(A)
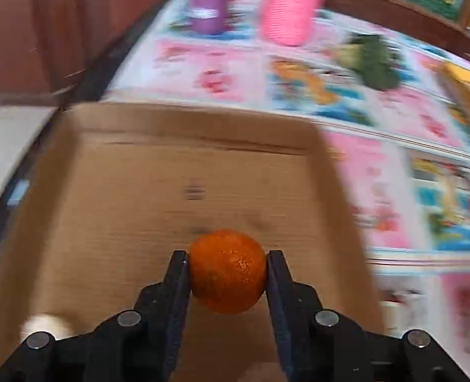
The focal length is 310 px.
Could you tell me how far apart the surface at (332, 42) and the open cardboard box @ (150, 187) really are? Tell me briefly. Approximately 396 mm.
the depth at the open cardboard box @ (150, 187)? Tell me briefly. 216 mm.
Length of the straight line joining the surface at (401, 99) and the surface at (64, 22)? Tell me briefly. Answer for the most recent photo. My estimate is 1362 mm.
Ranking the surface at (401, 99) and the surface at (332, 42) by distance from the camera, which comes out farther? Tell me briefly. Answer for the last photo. The surface at (332, 42), I'd say.
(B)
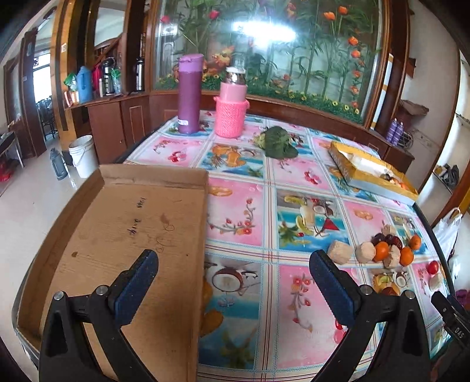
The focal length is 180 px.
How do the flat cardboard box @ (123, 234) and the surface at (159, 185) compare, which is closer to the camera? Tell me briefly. The nearer one is the flat cardboard box @ (123, 234).
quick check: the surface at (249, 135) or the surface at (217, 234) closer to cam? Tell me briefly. It's the surface at (217, 234).
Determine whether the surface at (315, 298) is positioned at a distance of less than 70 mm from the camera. No.
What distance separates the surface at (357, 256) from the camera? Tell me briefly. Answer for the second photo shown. The depth is 211 mm.
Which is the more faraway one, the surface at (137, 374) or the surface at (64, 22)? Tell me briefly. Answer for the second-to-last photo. The surface at (64, 22) is deeper.
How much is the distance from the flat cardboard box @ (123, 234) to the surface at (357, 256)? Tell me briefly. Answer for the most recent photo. roughly 329 mm
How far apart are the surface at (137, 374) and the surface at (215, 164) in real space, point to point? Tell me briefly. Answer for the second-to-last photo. They're about 186 mm apart.
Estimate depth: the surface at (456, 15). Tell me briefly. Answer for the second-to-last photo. About 1030 mm.
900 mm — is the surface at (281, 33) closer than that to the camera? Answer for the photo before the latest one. Yes.
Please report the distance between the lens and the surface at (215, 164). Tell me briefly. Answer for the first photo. About 239 mm from the camera.
